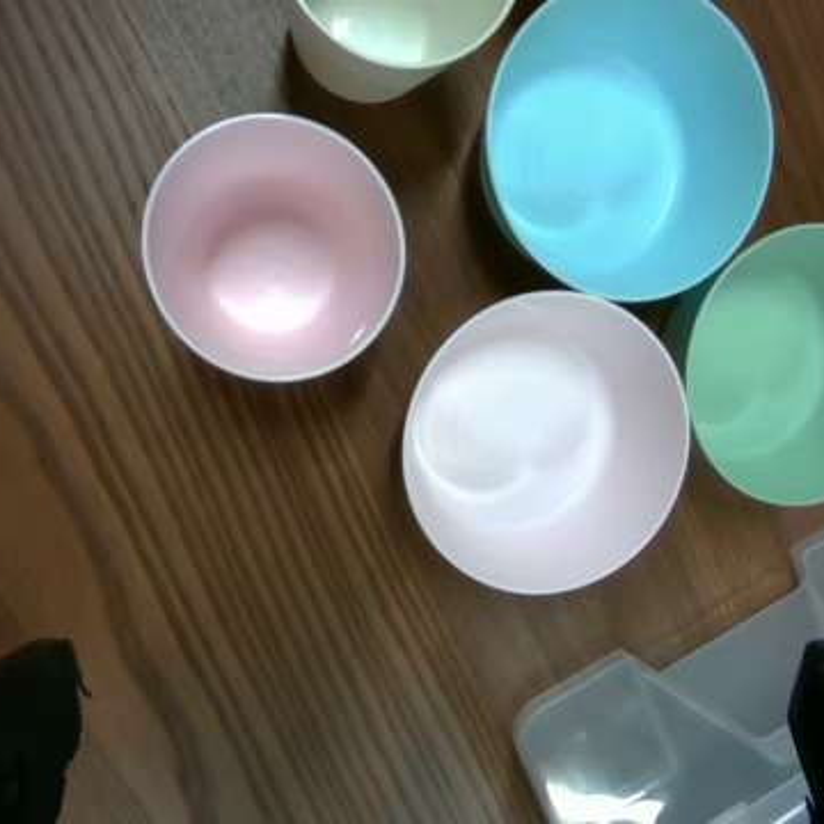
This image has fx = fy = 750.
How far must you still advance to be level with the light blue cup?
(A) 19.0 inches
(B) 10.8 inches
B
how much left or right till im lined up with the light blue cup
(A) right by 3.3 inches
(B) left by 3.3 inches
A
